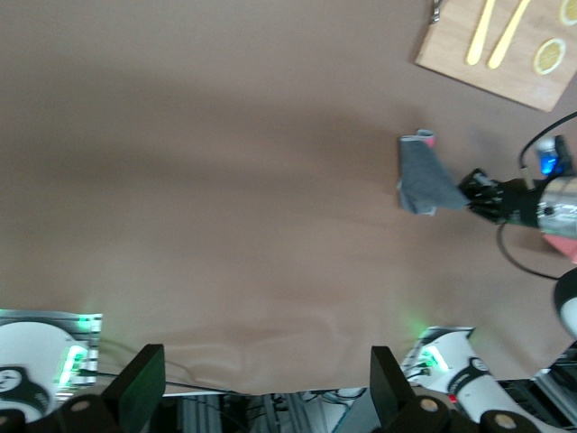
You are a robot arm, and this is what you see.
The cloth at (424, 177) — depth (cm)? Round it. About 65 cm
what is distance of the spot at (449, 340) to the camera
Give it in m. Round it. About 1.00 m
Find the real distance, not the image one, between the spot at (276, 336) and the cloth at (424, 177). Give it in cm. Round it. About 50 cm
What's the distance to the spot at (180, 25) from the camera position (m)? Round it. About 0.46 m
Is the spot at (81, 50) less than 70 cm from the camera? Yes
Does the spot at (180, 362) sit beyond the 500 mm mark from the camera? Yes
